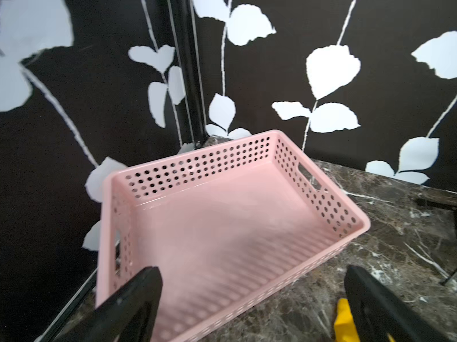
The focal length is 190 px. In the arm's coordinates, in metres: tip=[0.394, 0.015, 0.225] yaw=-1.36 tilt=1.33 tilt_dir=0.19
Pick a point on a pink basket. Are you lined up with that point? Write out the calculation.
Pink basket: pixel (219, 214)
Spot straight below the gripper: below the image
Offset right in the image ≈ -0.049 m
Offset up in the image ≈ 0.179 m
Image right, in the arm's axes = (cos(yaw), sin(yaw)) = (cos(-1.36), sin(-1.36)) = (0.209, -0.978)
Image up, in the arm's axes = (-sin(yaw), cos(yaw)) = (0.978, 0.209)
Move = offset right × image right + offset up × image up = -0.049 × (0.209, -0.978) + 0.179 × (0.978, 0.209) = (0.165, 0.085) m
New position = tip + move = (0.394, 0.015) + (0.165, 0.085) = (0.559, 0.100) m
Distance to move = √(0.165² + 0.085²) = 0.186 m
Lined up (within 0.02 m)? 0.186 ≥ 0.02, so no
